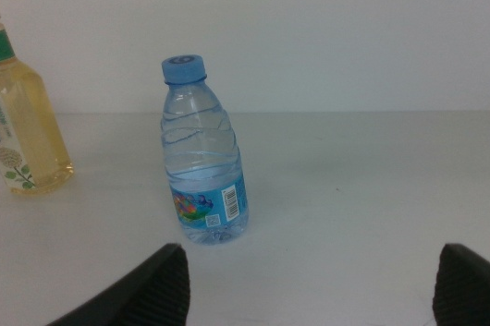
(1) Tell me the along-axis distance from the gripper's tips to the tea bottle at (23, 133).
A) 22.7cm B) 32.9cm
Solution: B
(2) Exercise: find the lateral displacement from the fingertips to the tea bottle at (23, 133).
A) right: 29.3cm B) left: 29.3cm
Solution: B
